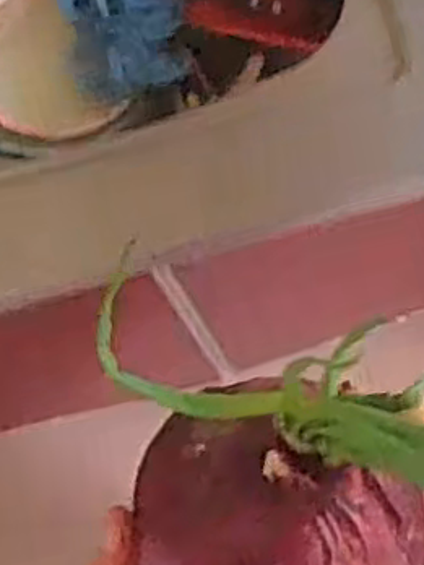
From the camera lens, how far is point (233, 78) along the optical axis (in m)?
0.752

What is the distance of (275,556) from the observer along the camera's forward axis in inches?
13.31

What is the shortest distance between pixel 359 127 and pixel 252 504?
0.540 meters

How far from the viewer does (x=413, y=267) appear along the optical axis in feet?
3.886

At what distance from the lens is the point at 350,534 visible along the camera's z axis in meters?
0.344

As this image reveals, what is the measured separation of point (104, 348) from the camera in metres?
0.340

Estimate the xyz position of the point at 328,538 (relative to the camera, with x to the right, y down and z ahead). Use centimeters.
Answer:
(4.1, 8.7, 34.1)

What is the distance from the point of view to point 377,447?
0.290 metres

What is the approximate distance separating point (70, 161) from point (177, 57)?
0.404 ft

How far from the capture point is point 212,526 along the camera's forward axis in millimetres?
338

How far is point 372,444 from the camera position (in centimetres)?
29.2

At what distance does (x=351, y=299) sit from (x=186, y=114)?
0.489m

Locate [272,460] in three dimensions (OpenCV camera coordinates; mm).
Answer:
(20, 57, 321)

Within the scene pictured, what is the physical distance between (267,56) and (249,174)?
0.122 meters

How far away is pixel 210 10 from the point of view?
30.01 inches

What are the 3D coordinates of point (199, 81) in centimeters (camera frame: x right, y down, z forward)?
(-1.1, -16.0, 75.3)

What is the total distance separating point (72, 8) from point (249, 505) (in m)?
0.541
